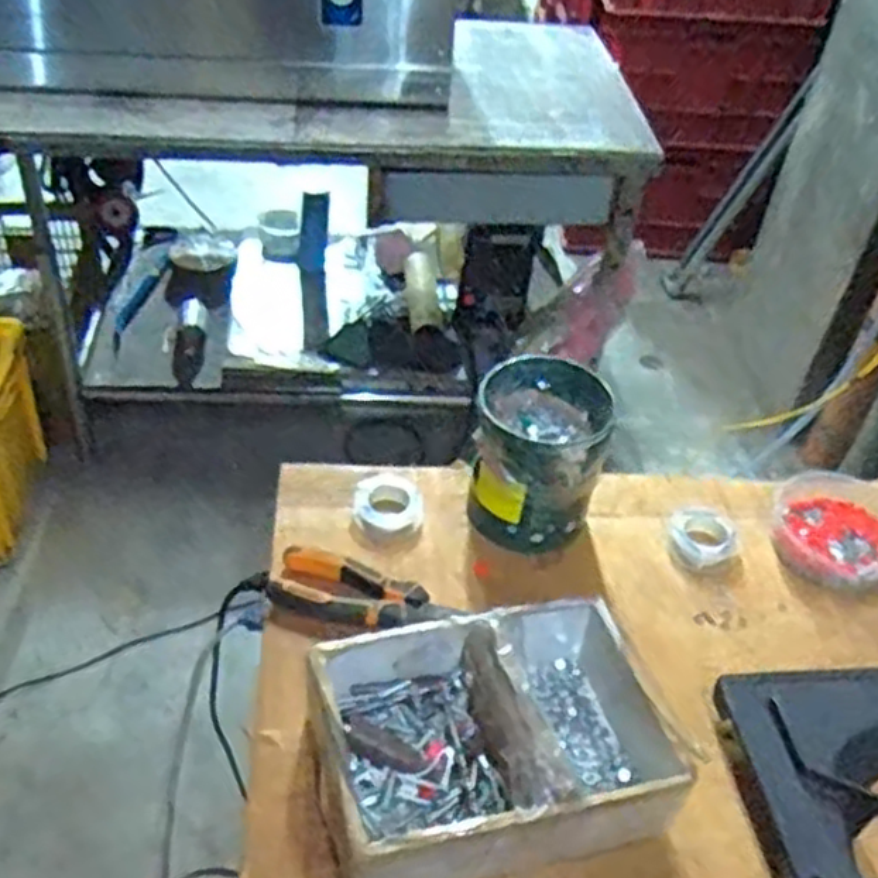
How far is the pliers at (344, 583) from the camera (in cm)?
75.3
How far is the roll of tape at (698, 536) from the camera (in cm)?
82.5
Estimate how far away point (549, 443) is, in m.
0.766
